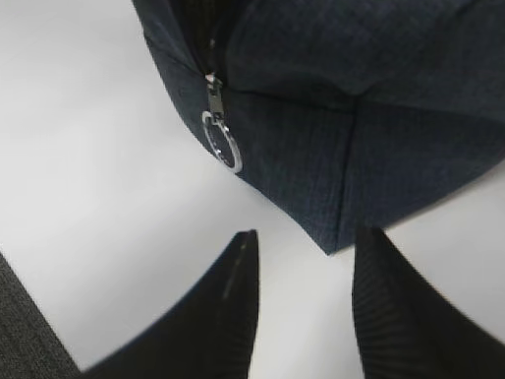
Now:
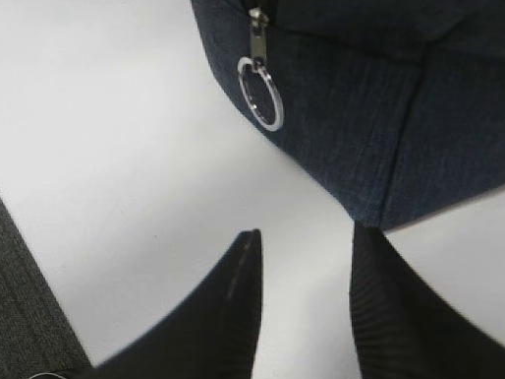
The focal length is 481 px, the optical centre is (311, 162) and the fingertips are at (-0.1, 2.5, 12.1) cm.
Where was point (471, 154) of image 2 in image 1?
[406, 178]
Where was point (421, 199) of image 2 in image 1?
[370, 219]
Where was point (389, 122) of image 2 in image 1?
[333, 158]
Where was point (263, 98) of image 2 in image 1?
[224, 145]
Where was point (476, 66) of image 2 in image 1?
[397, 110]
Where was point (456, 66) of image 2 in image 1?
[381, 112]
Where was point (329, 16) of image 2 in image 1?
[270, 80]
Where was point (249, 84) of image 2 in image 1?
[212, 132]
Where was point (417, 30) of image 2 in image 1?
[344, 87]
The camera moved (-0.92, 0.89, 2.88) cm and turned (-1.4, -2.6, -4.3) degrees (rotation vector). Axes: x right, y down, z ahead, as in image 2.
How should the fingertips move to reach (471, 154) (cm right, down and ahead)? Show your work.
Same point in image 1: (406, 178)
Lens distortion: small
Without the rotation = (406, 178) rotated by (1.4, 2.6, 4.3) degrees = (428, 174)
Disparity in x = 428 - 471 = -43 px
Pixels from centre = 428 - 311 = 117 px
Depth = (focal length * move right - pixels from centre * move ahead) / disparity = (481 * (-0.92) - 117 * 2.88) / (-43) = (-442.52 - 336.96) / (-43) = -779.48 / (-43) = 18.1 cm
Right of the camera = (x - centre x) * depth / focal length = (471 - 311) * 18.1 / 481 = 6.0 cm
Down from the camera = (y - centre y) * depth / focal length = (154 - 162) * 18.1 / 481 = -0.3 cm
Offset = (right, down, depth) - fingertips = (6.0, -0.3, 18.1) - (-0.1, 2.5, 12.1) = (6.1, -2.8, 6.0) cm
Between the fingers? no
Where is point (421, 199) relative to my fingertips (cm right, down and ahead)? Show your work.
Same point in image 1: (370, 219)
Lens distortion: small
Without the rotation = (370, 219) rotated by (1.4, 2.6, 4.3) degrees = (388, 213)
Disparity in x = 388 - 421 = -33 px
Pixels from centre = 388 - 311 = 77 px
Depth = (focal length * move right - pixels from centre * move ahead) / disparity = (481 * (-0.92) - 77 * 2.88) / (-33) = (-442.52 - 221.76) / (-33) = -664.28 / (-33) = 20.1 cm
Right of the camera = (x - centre x) * depth / focal length = (421 - 311) * 20.1 / 481 = 4.6 cm
Down from the camera = (y - centre y) * depth / focal length = (199 - 162) * 20.1 / 481 = 1.5 cm
Offset = (right, down, depth) - fingertips = (4.6, 1.5, 20.1) - (-0.1, 2.5, 12.1) = (4.7, -1.0, 8.0) cm
Between the fingers? no
